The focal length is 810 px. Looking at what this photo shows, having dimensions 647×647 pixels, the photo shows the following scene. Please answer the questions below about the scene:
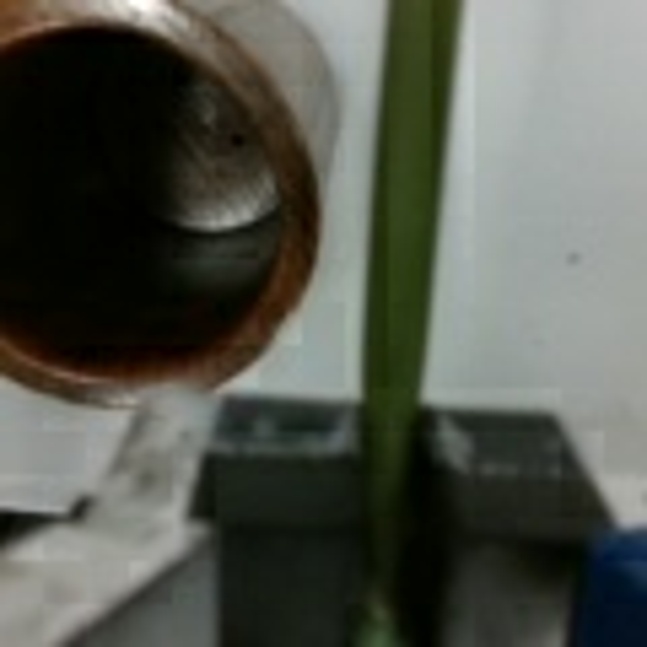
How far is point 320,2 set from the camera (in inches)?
11.44

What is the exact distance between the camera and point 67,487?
372 millimetres

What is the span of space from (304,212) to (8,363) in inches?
2.90

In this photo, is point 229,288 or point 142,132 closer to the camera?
point 229,288

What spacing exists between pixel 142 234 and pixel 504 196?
13.6cm

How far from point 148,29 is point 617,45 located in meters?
0.199

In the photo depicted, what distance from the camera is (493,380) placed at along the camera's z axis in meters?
0.346

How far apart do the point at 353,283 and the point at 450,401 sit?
0.068 metres

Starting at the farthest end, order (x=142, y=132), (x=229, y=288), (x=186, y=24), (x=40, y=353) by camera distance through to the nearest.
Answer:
(x=142, y=132) → (x=229, y=288) → (x=40, y=353) → (x=186, y=24)

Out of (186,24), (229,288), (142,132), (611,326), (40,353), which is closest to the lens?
(186,24)

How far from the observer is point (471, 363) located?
34.4 cm

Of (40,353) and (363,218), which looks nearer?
(40,353)

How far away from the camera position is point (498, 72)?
298 millimetres

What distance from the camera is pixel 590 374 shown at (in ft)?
1.128

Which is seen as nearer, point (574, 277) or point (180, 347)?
point (180, 347)

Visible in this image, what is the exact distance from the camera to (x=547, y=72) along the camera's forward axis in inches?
11.70

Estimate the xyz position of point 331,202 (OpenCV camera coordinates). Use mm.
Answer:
(-7, -57, 319)

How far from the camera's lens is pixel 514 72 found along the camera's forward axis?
0.976 ft

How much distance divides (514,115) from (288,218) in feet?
0.547

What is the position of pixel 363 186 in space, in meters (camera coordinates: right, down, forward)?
(0.005, -0.063, 0.316)

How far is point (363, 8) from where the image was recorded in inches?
11.45

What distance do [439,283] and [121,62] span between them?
0.469ft

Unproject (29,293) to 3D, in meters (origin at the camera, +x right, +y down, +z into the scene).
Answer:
(-0.078, -0.013, 0.200)
